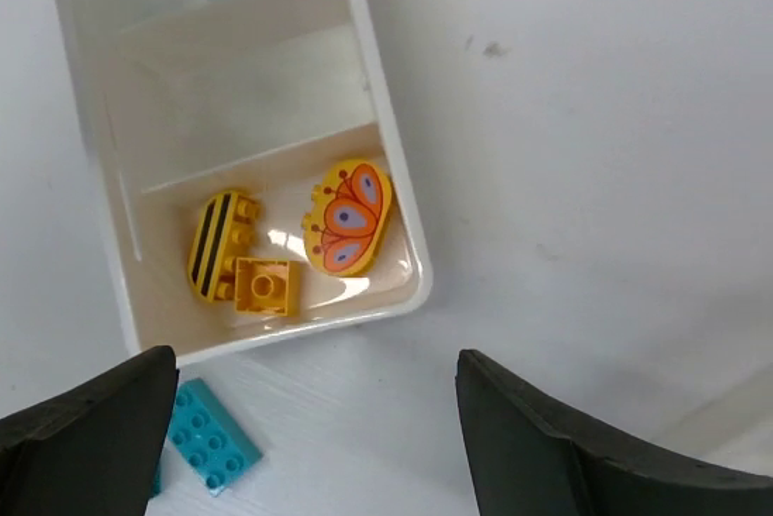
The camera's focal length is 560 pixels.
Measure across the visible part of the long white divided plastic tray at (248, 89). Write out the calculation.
True size ≈ 14.2 cm
Edges: (96, 165), (390, 103)
Size in the image = √((390 - 96)² + (165 - 103)²) = 300 px
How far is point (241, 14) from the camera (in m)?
0.297
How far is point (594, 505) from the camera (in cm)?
7.0
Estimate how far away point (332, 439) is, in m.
0.327
